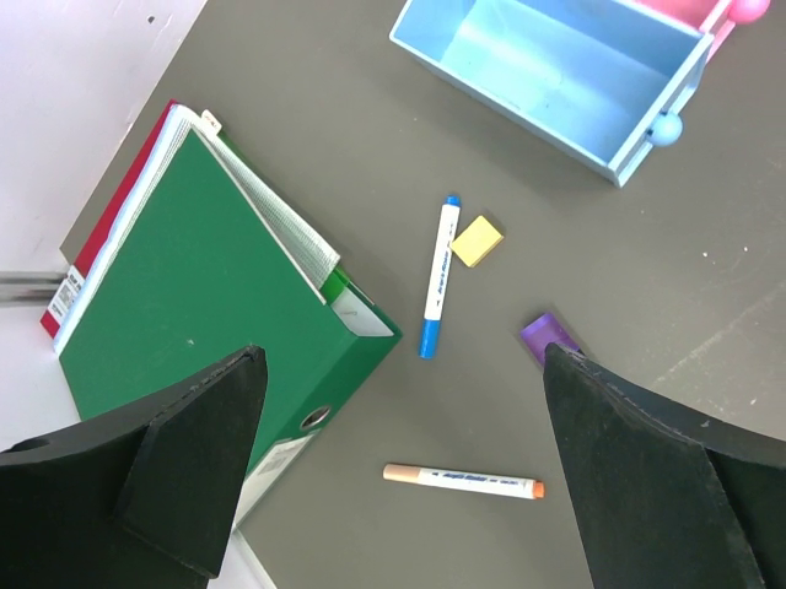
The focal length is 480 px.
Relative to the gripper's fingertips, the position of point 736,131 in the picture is higher.
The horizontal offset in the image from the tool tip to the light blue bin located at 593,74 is 13 cm right.
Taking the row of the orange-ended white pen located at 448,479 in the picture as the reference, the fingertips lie above it.
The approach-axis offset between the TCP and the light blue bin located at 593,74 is 24 cm.
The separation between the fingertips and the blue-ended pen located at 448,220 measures 22 cm.
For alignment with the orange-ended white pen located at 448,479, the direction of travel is right.
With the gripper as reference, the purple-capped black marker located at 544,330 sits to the right.
